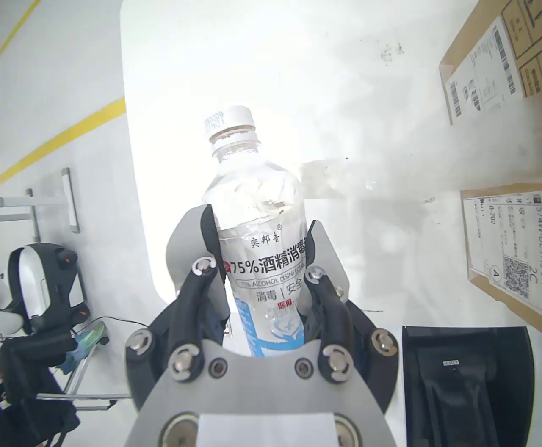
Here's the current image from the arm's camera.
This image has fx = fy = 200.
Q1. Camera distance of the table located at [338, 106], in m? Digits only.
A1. 0.23

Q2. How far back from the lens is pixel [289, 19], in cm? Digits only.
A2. 24

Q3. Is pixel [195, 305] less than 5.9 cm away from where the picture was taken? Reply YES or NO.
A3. NO

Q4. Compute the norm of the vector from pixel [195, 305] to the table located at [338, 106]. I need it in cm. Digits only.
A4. 26

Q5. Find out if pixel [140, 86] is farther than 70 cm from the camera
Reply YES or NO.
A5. NO

